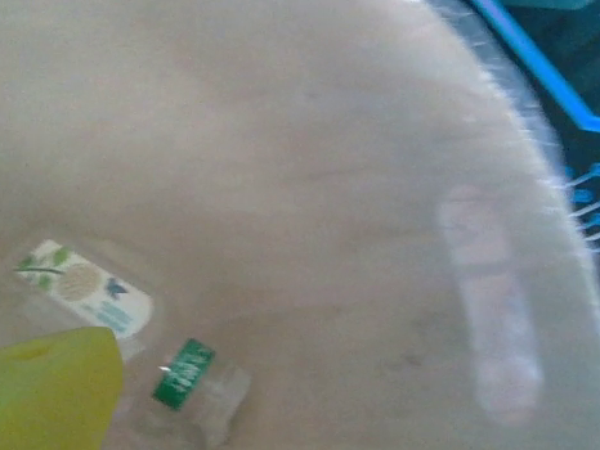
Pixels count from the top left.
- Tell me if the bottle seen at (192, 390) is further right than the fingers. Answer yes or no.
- No.
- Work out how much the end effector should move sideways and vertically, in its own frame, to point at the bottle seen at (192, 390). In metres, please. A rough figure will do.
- Left by 0.11m; down by 0.19m.
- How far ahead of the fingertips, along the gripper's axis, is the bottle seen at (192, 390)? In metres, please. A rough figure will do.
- 0.15m.
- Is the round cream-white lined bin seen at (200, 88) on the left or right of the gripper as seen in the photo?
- Left.
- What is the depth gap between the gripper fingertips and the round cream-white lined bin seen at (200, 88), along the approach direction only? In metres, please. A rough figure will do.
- 0.13m.
